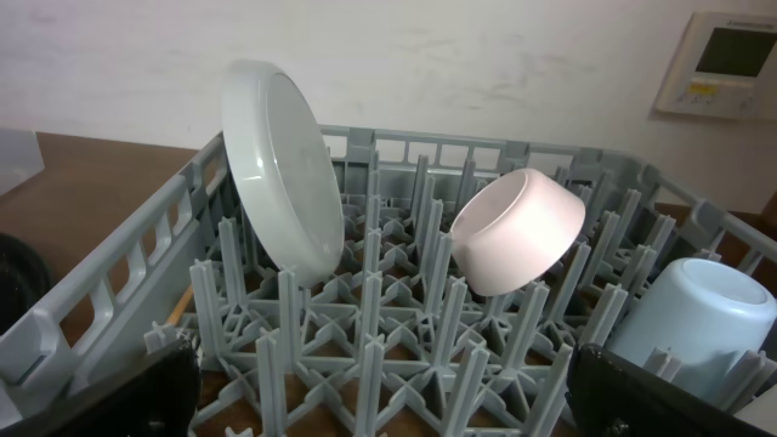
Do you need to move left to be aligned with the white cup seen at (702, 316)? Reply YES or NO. NO.
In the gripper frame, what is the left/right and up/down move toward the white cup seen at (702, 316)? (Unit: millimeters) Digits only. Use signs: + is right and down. [186, 77]
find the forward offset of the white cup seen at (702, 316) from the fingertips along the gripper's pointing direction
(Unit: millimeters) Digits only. 115
